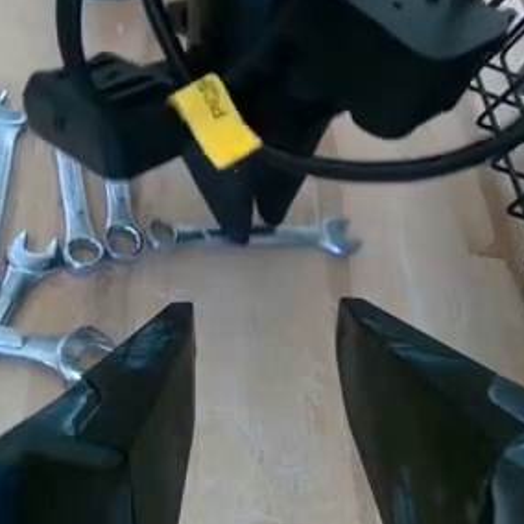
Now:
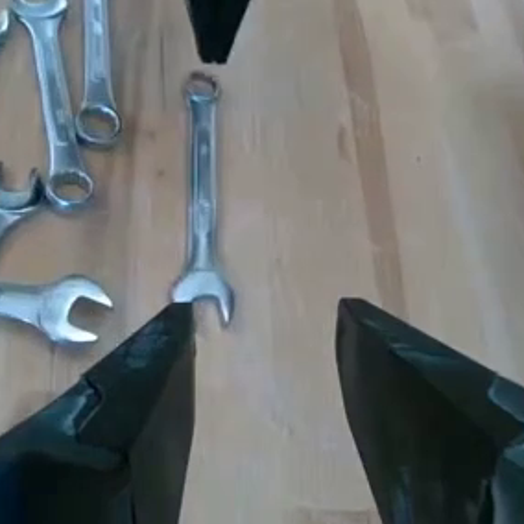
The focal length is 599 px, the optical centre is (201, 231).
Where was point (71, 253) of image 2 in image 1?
[82, 308]
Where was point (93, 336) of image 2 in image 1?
hidden
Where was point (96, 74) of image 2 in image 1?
hidden
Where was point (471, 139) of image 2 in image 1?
[419, 212]
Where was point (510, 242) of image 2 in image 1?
[449, 301]
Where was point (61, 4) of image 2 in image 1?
hidden
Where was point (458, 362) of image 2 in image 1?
on the gripper
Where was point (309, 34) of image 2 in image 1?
hidden
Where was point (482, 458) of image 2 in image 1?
on the gripper
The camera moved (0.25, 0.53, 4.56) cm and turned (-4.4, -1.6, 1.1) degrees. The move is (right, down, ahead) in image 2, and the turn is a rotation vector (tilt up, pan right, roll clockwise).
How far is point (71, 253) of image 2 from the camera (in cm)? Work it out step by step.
Same point in image 1: (82, 308)
Lens distortion: small
Corrected for the turn = (82, 308) rotated by (4.4, 1.6, -1.1) degrees = (101, 263)
Shift in x = 101 - 71 = 30 px
Pixels from centre = 101 - 201 = -100 px
Depth = (focal length × move right - pixels from centre × move ahead) / shift = (599 × 0.25 - (-100) × 4.56) / 30 = (149.75 - (-456)) / 30 = 605.75 / 30 = 20.2 cm
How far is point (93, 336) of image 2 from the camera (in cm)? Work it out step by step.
Same point in image 1: hidden, so can't triangulate
Estimated depth ≈ 18.6 cm
